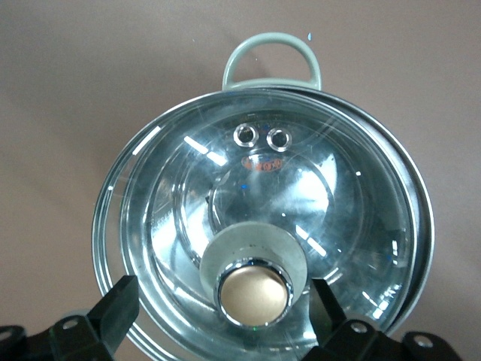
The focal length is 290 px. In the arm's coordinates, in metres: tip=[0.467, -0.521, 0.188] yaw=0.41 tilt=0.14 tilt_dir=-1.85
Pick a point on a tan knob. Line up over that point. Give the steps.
Tan knob: pixel (254, 293)
Going straight down, the gripper lands at: (224, 293)
Error right in the picture ≈ 0.016 m
Error up in the picture ≈ 0.003 m
Picture right, in the arm's axes = (cos(yaw), sin(yaw)) = (cos(0.41), sin(0.41)) = (0.917, 0.399)
Picture up, in the arm's axes = (-sin(yaw), cos(yaw)) = (-0.399, 0.917)
Move = error right × picture right + error up × picture up = 0.016 × (0.917, 0.399) + 0.003 × (-0.399, 0.917) = (0.013, 0.009) m
New position = tip + move = (0.467, -0.521) + (0.013, 0.009) = (0.480, -0.512) m
Length of the move = √(0.013² + 0.009²) = 0.016 m
Lined up to begin with (within 0.02 m)? 0.016 < 0.02, so yes
